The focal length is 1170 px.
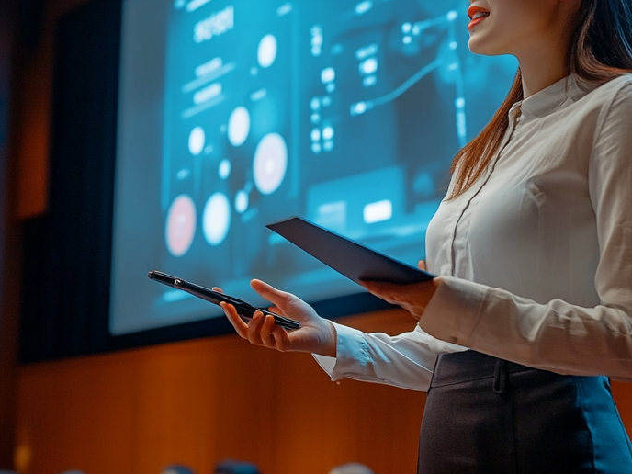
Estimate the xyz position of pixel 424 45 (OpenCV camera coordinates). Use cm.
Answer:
(56, -100, 610)

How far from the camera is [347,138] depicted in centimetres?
652

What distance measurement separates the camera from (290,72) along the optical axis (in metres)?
7.05

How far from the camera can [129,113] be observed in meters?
8.87

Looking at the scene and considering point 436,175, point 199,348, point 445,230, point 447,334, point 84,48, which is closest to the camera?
point 447,334

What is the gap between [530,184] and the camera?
1238 mm

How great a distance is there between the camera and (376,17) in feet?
21.2

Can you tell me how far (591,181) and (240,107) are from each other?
20.8 ft

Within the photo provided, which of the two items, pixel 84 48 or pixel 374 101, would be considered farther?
pixel 84 48

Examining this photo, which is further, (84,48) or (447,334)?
(84,48)

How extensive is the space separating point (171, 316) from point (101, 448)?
1442mm

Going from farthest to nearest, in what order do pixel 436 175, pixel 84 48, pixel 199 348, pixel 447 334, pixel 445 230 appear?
pixel 84 48
pixel 199 348
pixel 436 175
pixel 445 230
pixel 447 334

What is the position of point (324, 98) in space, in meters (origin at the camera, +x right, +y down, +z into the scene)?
(0.05, -0.80, 6.73)

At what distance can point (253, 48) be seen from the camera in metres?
7.43

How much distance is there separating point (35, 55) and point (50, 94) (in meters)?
0.61

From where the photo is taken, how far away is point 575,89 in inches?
51.3

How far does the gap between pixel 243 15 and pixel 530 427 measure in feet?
22.1

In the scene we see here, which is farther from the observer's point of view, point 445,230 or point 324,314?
point 324,314

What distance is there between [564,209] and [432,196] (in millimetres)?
4715

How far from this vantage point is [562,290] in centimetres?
122

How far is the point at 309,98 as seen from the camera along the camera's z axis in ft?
22.4

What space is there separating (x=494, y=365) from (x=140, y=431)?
756cm

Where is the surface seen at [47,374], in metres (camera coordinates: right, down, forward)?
(-2.24, 1.15, 9.66)
